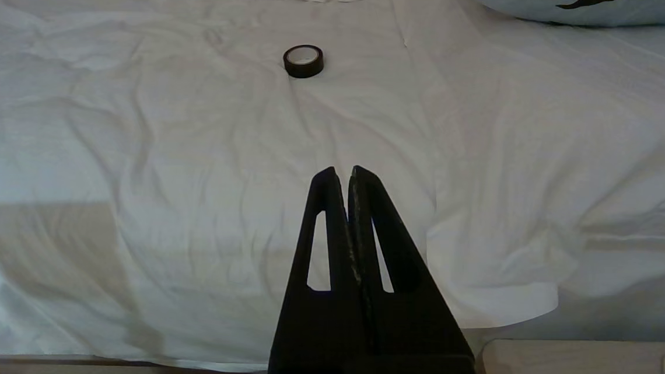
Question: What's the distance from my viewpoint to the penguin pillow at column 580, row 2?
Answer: Approximately 346 mm.

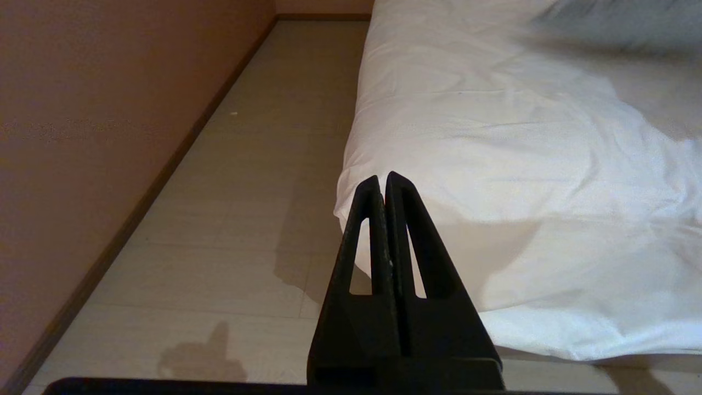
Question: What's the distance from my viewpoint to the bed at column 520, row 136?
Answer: Approximately 424 mm.

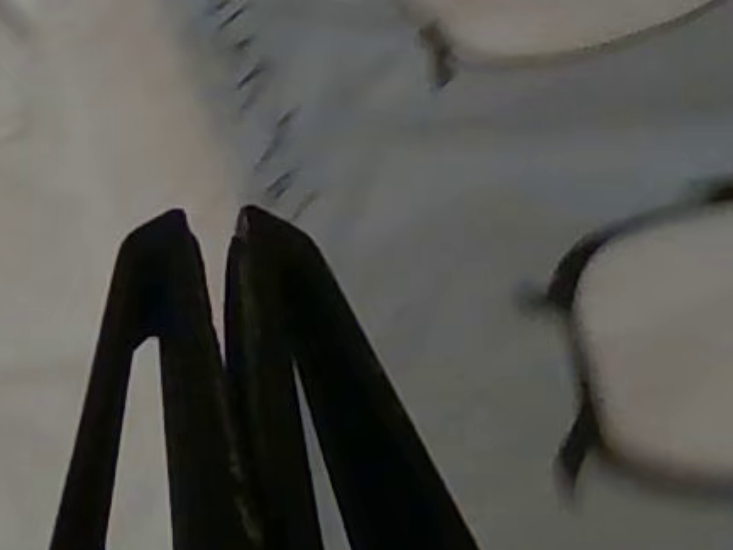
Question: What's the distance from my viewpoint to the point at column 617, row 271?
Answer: Approximately 248 mm.

